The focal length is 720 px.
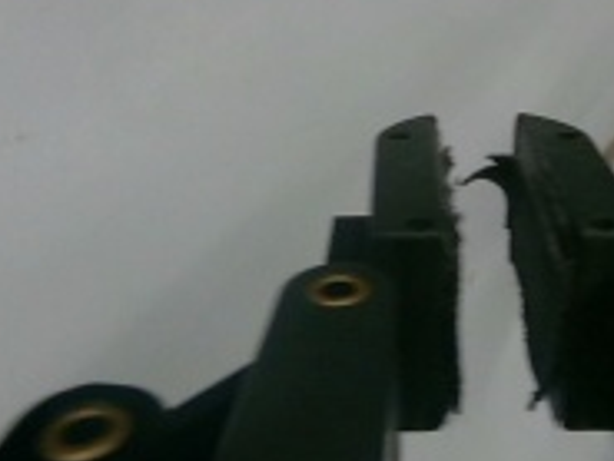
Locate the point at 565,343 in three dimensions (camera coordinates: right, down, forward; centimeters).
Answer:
(3.0, 1.3, 8.1)

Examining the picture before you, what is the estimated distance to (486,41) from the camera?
0.288 m

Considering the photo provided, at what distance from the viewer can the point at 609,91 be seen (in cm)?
28.1

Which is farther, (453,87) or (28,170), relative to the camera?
(453,87)

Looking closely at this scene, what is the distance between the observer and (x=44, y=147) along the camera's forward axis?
0.250 m

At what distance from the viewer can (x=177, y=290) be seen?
0.756 ft

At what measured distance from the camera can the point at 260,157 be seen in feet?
0.832

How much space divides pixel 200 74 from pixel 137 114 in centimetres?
2.7

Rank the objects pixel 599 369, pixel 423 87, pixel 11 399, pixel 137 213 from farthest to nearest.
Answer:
pixel 423 87
pixel 137 213
pixel 11 399
pixel 599 369

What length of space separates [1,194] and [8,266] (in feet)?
0.084

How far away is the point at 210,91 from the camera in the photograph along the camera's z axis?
0.265 meters

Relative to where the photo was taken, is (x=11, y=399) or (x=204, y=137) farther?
(x=204, y=137)

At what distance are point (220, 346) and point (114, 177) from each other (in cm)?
6.7

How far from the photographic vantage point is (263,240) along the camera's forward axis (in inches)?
9.43

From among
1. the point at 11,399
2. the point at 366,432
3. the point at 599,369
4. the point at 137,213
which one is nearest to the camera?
the point at 366,432

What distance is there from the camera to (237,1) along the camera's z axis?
28.6 cm

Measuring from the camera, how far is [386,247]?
3.31 inches

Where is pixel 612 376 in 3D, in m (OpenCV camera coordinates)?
(0.036, 0.017, 0.081)

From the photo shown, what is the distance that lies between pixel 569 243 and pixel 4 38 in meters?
0.242

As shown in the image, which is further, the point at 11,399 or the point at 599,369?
the point at 11,399

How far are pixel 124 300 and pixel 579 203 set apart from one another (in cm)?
16.9

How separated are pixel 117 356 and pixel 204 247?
4.1 cm

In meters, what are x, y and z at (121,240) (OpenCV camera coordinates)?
(-0.056, 0.003, 0.236)
